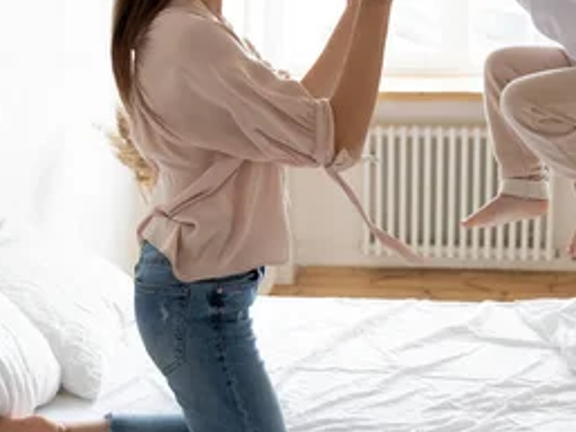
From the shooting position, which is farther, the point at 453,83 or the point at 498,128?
the point at 453,83

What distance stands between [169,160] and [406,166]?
9.73 feet

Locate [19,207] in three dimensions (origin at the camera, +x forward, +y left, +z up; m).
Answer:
(2.98, 0.67, 0.02)

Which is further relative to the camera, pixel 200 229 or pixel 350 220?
pixel 350 220

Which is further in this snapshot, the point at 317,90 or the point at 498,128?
the point at 498,128

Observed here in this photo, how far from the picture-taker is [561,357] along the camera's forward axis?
2.56m

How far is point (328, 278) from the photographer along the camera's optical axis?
4.78 metres

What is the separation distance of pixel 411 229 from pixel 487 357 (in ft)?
7.25

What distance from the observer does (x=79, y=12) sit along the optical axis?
3.49 m

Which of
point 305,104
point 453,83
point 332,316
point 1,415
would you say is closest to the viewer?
point 305,104

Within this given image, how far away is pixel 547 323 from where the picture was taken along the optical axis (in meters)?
2.70

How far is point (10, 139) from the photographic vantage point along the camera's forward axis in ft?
9.52

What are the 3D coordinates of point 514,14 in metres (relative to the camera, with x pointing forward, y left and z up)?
(4.68, -0.90, 0.80)

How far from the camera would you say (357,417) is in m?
2.26

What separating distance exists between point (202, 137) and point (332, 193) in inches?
120

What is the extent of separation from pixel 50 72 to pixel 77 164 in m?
0.35

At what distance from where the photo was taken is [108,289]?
9.20ft

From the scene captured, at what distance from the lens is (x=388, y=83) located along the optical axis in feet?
15.7

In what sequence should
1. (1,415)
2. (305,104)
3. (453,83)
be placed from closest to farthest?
(305,104) < (1,415) < (453,83)

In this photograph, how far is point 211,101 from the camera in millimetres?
1735

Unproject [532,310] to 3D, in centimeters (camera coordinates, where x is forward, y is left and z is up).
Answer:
(285, -58, -22)

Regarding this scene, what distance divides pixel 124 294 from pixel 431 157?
83.6 inches

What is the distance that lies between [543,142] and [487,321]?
2.66ft
